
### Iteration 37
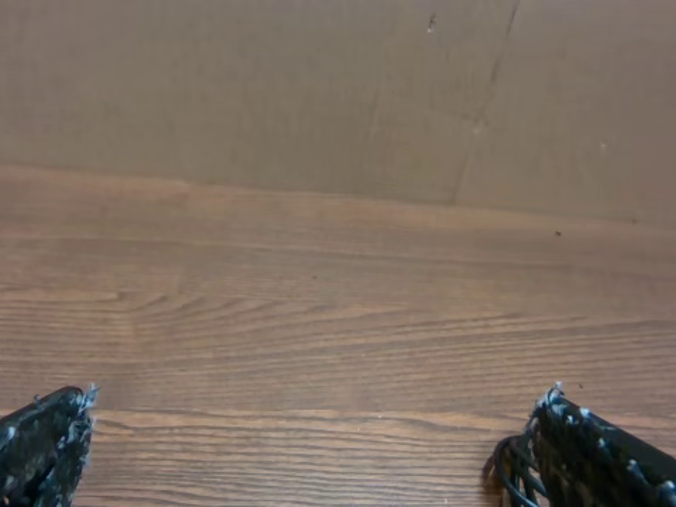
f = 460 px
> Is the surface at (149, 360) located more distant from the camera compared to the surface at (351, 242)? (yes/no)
no
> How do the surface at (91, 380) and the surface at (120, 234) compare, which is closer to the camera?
the surface at (91, 380)
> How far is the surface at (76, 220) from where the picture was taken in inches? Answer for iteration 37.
~18.1 in

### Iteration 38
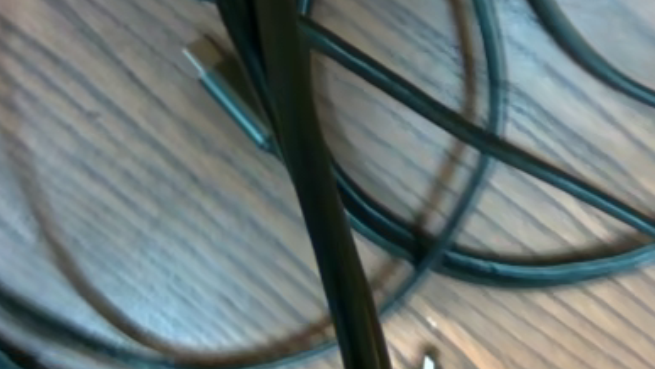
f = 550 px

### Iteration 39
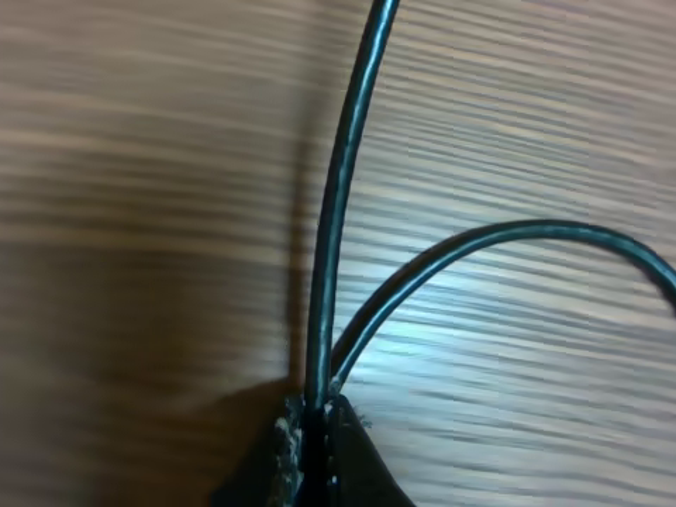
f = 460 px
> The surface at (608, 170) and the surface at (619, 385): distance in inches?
~2.1 in
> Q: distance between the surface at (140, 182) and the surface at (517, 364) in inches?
~3.8 in
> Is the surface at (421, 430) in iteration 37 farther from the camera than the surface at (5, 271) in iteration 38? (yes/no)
yes
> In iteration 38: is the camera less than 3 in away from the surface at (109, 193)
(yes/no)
no
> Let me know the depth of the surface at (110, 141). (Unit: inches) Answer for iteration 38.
~5.8 in
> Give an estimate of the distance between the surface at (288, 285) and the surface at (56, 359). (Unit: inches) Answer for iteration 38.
~2.8 in
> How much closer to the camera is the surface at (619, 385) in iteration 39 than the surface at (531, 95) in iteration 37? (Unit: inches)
19.3 in
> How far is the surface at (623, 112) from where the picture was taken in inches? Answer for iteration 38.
~5.7 in
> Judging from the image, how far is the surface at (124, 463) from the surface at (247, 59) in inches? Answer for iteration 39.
~3.7 in
